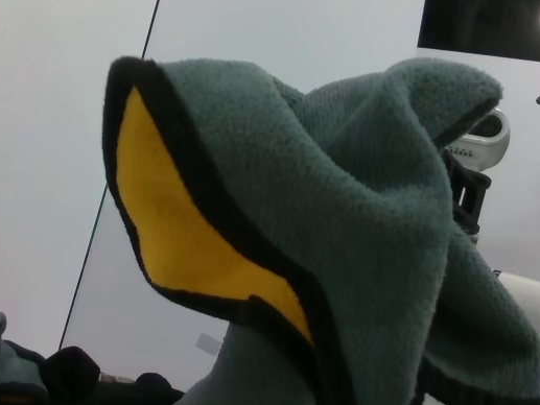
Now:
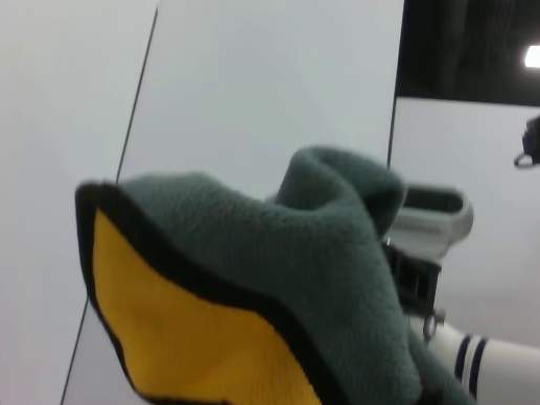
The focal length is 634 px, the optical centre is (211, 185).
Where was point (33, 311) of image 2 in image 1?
[40, 239]
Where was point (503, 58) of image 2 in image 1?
[523, 16]
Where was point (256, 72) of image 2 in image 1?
[276, 7]
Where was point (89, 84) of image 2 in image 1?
[103, 9]
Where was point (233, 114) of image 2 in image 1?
[250, 50]
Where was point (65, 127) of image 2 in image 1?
[77, 53]
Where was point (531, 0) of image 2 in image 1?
out of view
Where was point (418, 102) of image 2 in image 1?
[437, 52]
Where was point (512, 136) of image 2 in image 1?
[531, 91]
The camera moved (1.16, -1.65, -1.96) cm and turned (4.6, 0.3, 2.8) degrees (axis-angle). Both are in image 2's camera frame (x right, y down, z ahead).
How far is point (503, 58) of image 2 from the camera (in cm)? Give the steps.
Same point in image 1: (523, 16)
Lens distortion: small
Without the rotation = (523, 16) rotated by (-4.6, -0.3, -2.8) degrees = (506, 55)
Disparity in x = 506 - 503 = 3 px, too small to triangulate
Depth by eye: about 524.5 cm
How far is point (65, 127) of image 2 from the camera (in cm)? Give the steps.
Same point in image 1: (77, 53)
Lens distortion: small
Without the rotation = (77, 53) rotated by (-4.6, -0.3, -2.8) degrees = (70, 112)
Disparity in y = 112 - 127 = -15 px
Pixels from centre = 112 - 185 = -73 px
Depth = (focal length * move down - pixels from centre * move ahead) / disparity = (634 * (-1.65) - (-73) * (-1.96)) / (-15) = (-1046.1 - 143.08) / (-15) = -1189.18 / (-15) = 79.3 cm
